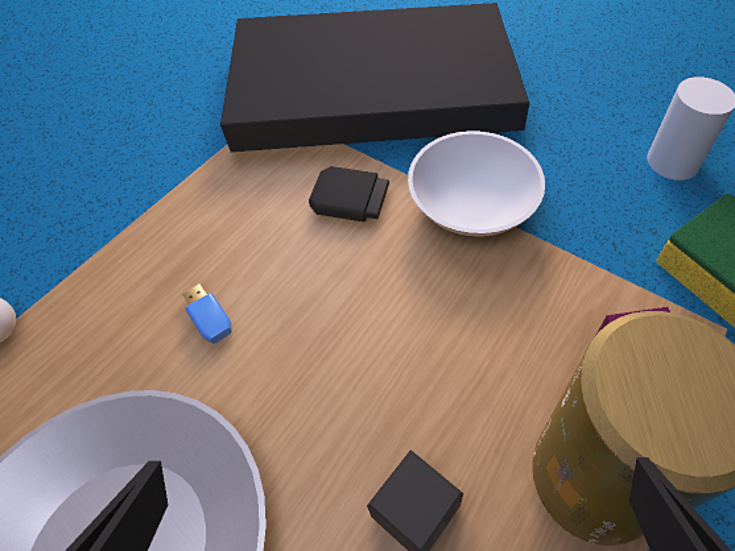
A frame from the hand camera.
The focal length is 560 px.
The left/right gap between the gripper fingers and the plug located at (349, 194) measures 1.5 in left.
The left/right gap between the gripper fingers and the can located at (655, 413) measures 3.4 in right.
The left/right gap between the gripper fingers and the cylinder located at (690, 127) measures 7.7 in right.
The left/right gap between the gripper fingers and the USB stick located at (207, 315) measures 4.7 in left.
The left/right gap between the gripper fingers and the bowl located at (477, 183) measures 2.1 in right.
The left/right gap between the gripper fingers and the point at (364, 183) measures 1.1 in left.
